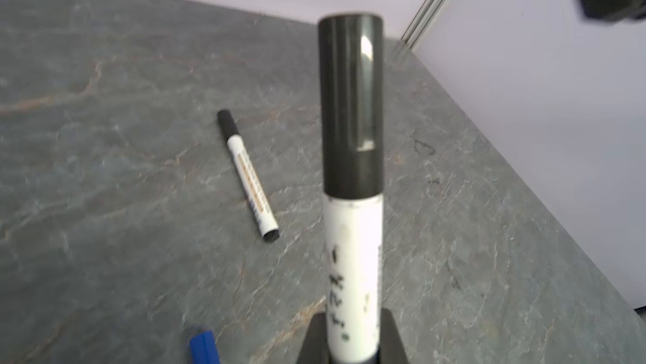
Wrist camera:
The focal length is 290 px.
(1) Out of the white pen near (265, 221) and the black pen cap near (352, 48), which is closer in?
Solution: The black pen cap
(2) Judging by the image, how wide do you think the black pen cap near (352, 48) is? I need it in mm. Roughly is fine.
Solution: 12 millimeters
